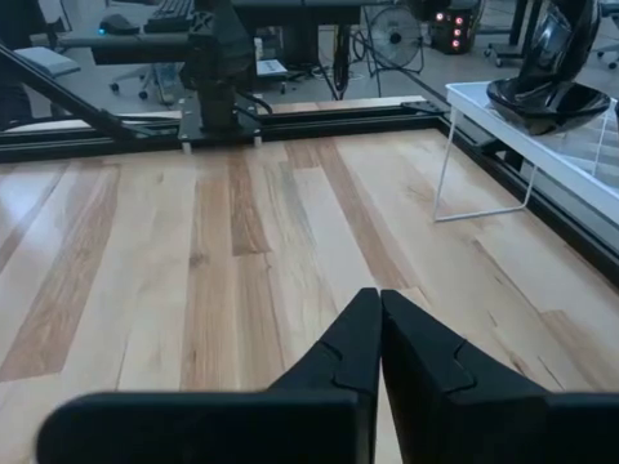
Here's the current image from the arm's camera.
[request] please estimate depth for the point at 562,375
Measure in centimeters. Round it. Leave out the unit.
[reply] 31
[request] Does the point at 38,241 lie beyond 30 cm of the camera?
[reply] yes
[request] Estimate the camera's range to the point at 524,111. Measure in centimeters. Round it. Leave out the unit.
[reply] 29
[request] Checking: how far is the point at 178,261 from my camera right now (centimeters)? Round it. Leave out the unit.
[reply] 44
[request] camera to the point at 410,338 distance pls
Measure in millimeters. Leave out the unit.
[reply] 76
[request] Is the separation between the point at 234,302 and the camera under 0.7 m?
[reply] yes
